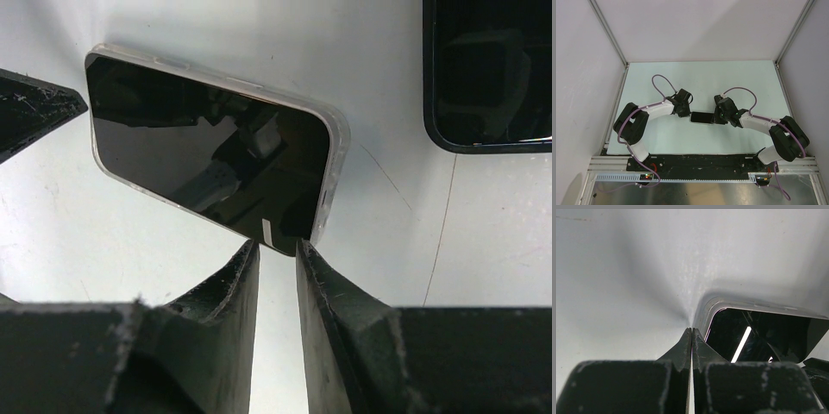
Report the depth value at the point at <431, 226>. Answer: 5.6 in.
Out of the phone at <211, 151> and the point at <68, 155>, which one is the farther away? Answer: The point at <68, 155>.
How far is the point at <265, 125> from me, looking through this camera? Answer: 6.0 in.
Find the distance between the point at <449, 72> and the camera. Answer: 4.5 in.
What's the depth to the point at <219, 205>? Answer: 7.2 in.
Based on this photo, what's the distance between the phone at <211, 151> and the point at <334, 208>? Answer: 2.7 in.
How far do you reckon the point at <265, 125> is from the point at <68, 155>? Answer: 6.8 in.
